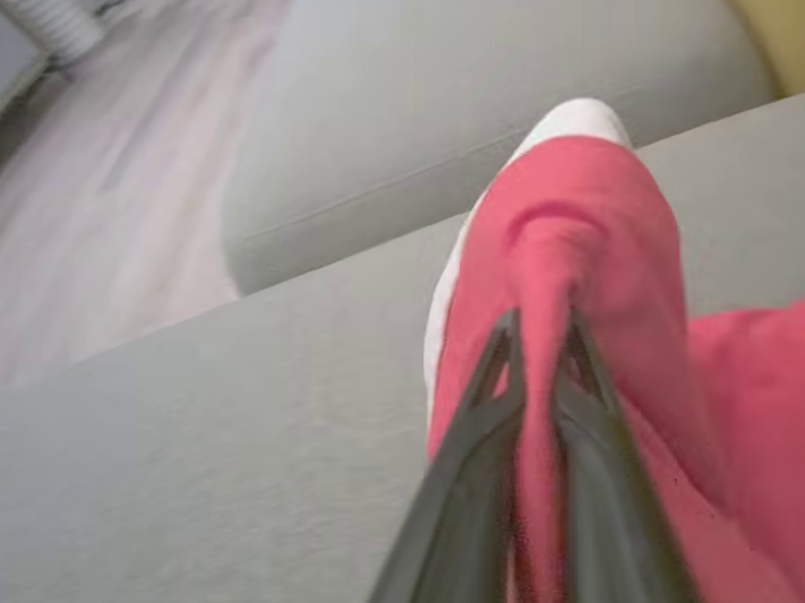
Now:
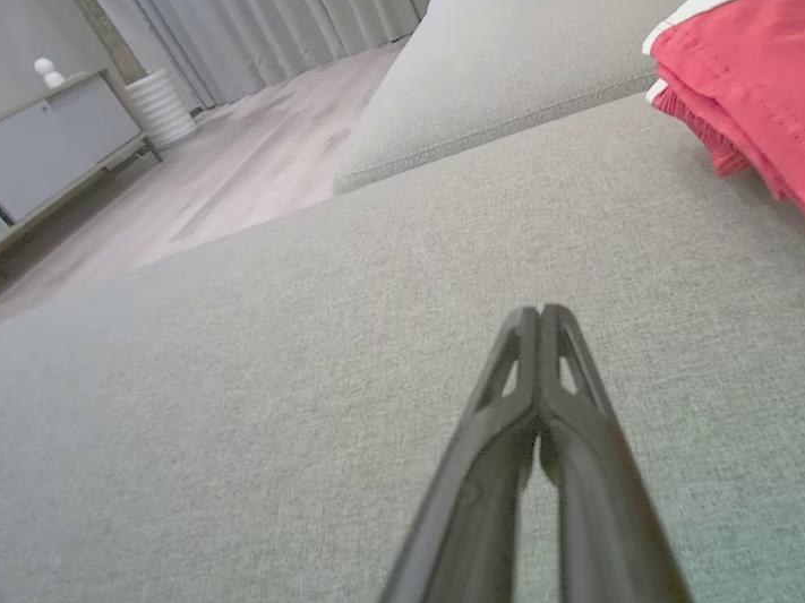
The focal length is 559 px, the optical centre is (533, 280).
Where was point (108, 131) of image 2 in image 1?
[3, 60]
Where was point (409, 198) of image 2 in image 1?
[271, 413]
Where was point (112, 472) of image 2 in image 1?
out of view
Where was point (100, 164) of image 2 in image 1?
[3, 98]
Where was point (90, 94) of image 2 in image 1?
out of view
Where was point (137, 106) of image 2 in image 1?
[30, 19]
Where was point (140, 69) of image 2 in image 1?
out of view
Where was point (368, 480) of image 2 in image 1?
out of view
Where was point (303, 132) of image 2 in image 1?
[221, 43]
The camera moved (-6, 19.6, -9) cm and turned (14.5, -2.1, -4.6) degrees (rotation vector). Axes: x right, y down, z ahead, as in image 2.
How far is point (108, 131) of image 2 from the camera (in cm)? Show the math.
In image 1: (3, 60)
Lens distortion: too large to triangulate
Depth by eye ≈ 250.4 cm
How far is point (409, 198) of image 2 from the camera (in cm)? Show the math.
In image 1: (271, 413)
Lens distortion: small
With the camera's turn undone = (271, 413) rotated by (-14.5, 2.1, 4.6) degrees = (256, 548)
Shift in y = 548 - 198 = 350 px
Pixels from centre = 548 - 280 = 268 px
Depth = (focal length * move down - pixels from centre * move ahead) / shift = (559 * 19.6 - 268 * (-9)) / 350 = (10956.4 - (-2412)) / 350 = 13368.4 / 350 = 38.2 cm
